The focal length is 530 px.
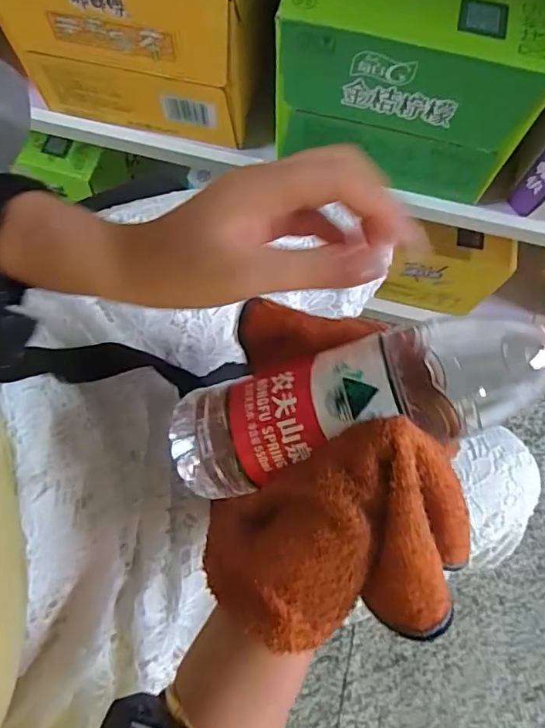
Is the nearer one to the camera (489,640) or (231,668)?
(231,668)

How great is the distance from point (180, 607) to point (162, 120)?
495 mm

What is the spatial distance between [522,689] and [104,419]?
0.84 meters

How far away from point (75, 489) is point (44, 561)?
45mm

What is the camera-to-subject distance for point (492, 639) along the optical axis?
0.91 metres

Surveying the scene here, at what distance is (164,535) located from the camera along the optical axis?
418 mm

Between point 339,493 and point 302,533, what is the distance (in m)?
0.03

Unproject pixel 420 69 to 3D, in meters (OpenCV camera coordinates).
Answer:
(0.129, -0.260, 0.429)

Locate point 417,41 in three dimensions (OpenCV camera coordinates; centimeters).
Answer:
(12.0, -27.1, 40.5)

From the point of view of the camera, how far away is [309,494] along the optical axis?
261 millimetres

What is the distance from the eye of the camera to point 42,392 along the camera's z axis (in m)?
0.37

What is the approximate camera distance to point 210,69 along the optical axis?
0.49 meters

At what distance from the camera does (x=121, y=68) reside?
20.28 inches

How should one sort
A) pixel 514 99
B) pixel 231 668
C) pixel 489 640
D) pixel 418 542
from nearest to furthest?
pixel 418 542
pixel 231 668
pixel 514 99
pixel 489 640

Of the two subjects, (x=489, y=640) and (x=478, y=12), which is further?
(x=489, y=640)

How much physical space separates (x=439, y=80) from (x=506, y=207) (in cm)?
21.3

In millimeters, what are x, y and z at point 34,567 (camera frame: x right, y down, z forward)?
(-145, 118, 344)

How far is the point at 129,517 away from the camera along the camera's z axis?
1.370 ft

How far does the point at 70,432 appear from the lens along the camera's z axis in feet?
1.25

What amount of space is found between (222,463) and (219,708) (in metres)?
0.11

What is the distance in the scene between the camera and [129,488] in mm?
422

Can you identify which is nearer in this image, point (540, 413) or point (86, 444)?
point (86, 444)

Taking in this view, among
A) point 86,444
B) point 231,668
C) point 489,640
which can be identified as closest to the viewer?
point 231,668
